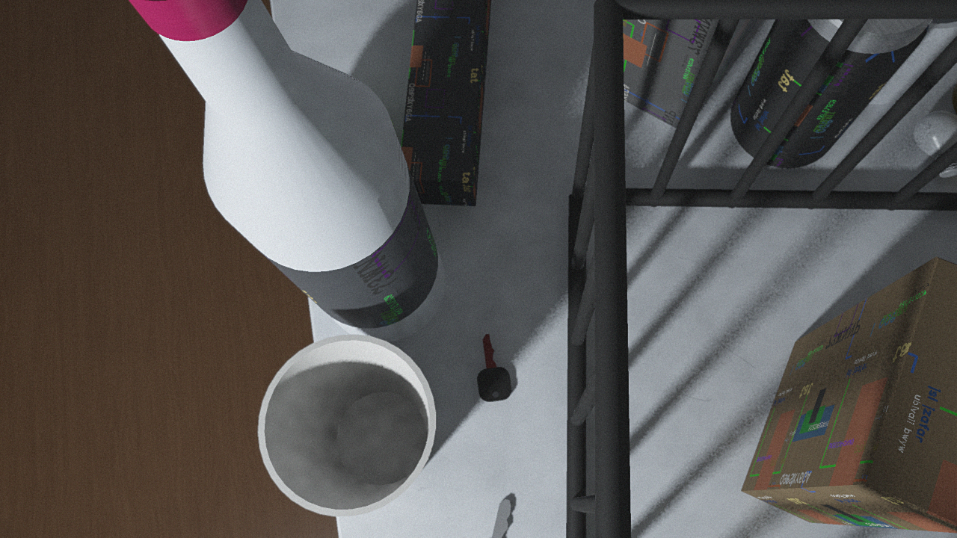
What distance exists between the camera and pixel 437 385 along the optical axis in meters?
0.457

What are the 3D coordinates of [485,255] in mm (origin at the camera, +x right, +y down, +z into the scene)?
(4, -9, 479)

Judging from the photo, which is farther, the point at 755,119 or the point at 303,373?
the point at 755,119

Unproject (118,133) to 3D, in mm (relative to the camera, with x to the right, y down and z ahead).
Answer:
(-593, -224, 1269)

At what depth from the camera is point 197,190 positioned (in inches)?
48.43

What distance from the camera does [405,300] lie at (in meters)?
0.404

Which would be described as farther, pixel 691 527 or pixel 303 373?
pixel 691 527

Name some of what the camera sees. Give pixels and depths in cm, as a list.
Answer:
- box (870, 413): 29.2 cm
- bulb (937, 136): 45.9 cm

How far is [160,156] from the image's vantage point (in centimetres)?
125.2

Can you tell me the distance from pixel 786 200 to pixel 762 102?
66mm

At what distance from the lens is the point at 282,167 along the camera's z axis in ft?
0.854

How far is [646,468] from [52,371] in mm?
1031

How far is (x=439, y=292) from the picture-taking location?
0.459 meters

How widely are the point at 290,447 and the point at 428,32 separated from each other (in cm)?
26.5

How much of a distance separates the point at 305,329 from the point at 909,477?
0.972 m

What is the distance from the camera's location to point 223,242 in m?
1.201

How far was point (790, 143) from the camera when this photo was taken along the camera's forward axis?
0.446 meters

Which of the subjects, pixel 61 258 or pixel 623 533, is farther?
pixel 61 258
